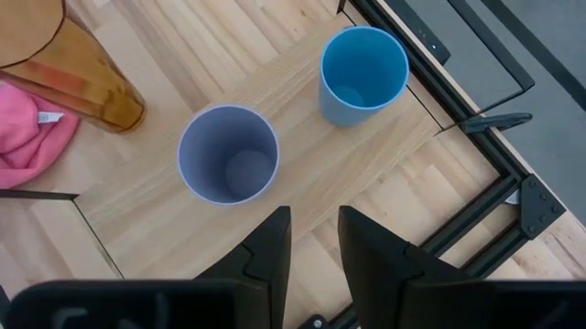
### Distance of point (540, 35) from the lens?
about 1329 millimeters

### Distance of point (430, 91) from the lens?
about 408 millimeters

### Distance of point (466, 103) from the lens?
about 388 millimeters

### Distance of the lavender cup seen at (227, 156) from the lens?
about 338 millimeters

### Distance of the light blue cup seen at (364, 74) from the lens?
about 326 millimeters

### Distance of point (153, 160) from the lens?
about 350 millimeters

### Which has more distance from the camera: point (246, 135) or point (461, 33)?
point (461, 33)

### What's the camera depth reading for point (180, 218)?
about 341 millimeters

